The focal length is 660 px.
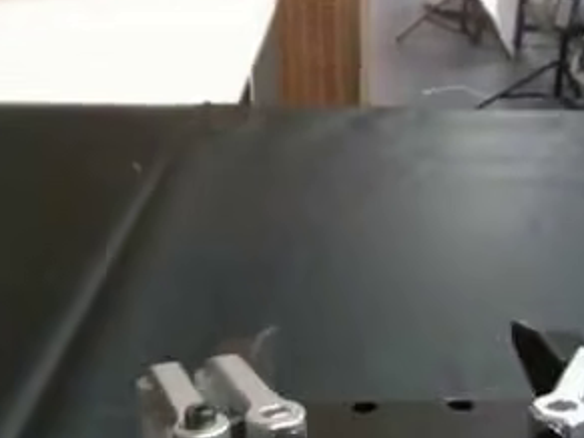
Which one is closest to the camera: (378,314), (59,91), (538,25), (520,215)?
(378,314)

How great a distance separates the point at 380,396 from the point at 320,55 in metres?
0.815

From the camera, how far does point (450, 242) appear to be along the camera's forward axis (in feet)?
1.252

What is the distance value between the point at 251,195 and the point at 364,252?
9.5 centimetres

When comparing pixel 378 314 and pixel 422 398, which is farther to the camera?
pixel 378 314

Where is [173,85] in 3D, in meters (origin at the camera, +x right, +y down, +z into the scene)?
(-0.109, -0.125, 0.630)

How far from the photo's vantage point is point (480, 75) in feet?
9.389

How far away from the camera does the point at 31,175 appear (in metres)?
0.472

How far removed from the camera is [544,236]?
0.383 metres

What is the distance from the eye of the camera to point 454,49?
10.421 feet

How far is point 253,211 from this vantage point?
1.376 ft

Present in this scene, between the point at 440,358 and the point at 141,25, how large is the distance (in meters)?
0.625

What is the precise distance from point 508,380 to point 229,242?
0.178 meters

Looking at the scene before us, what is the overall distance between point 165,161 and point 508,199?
240 millimetres

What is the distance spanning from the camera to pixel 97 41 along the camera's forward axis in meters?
0.743

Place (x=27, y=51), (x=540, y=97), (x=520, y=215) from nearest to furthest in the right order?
1. (x=520, y=215)
2. (x=27, y=51)
3. (x=540, y=97)

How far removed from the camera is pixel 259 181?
0.451 meters

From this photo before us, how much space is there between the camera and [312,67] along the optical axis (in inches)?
41.53

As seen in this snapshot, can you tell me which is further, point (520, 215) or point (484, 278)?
point (520, 215)

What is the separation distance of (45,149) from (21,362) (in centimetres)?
22.5

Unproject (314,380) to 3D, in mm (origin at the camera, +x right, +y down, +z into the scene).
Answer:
(11, 72, 300)

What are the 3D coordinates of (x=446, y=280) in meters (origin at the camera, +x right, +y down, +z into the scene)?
(0.084, 0.033, 0.353)

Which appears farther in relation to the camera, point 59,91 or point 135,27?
point 135,27
